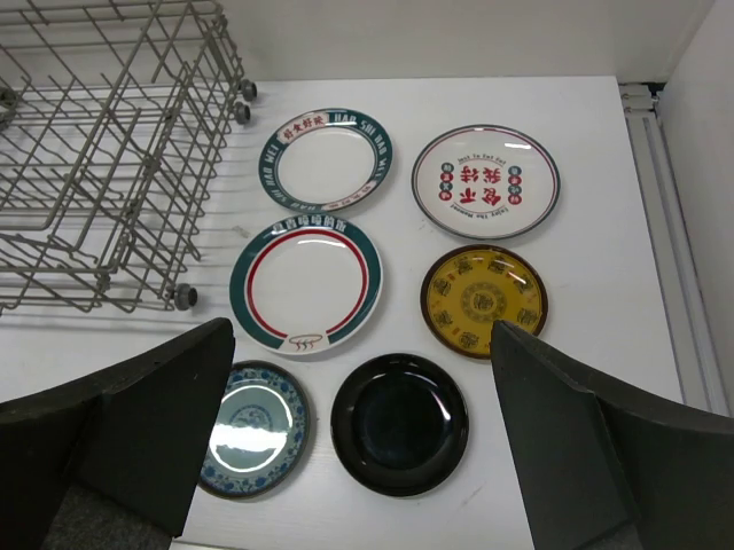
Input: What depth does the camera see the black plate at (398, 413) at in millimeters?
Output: 505 mm
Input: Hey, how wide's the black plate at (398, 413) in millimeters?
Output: 148 mm
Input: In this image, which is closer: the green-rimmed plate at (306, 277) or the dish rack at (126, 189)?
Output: the green-rimmed plate
